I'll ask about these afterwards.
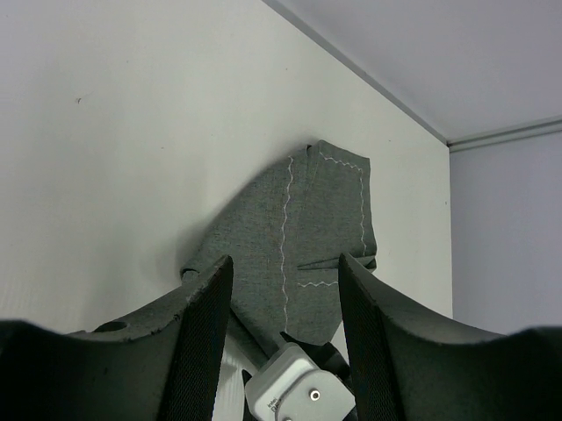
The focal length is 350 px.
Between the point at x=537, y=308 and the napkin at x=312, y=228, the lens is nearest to the napkin at x=312, y=228.
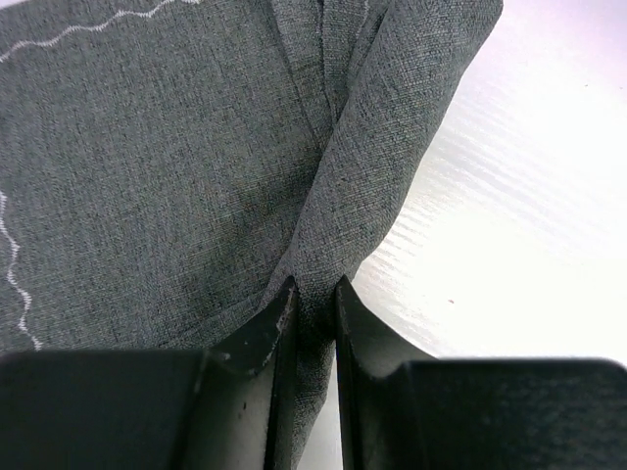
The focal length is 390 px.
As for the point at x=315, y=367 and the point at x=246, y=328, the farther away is the point at x=315, y=367.
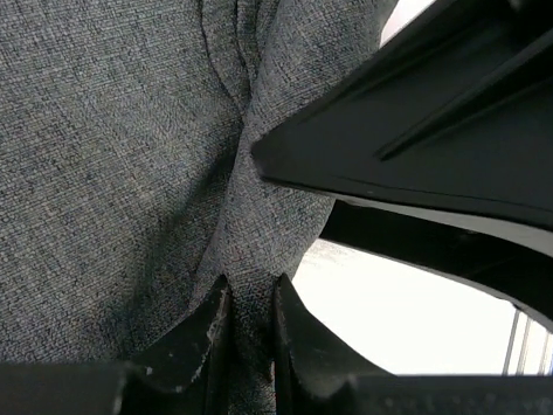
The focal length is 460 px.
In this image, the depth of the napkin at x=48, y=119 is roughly 13 cm.
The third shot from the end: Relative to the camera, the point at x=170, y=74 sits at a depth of 32 cm.
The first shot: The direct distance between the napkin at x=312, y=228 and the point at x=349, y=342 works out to 33 cm.
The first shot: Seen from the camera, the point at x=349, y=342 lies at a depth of 12 cm.
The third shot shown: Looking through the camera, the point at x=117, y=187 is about 14 cm away.
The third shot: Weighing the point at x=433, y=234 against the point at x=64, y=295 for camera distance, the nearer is the point at x=64, y=295.
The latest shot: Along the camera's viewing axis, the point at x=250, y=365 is 14 cm out.
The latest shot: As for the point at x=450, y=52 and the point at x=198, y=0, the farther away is the point at x=198, y=0.
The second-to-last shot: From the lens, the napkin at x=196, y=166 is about 17 cm away.
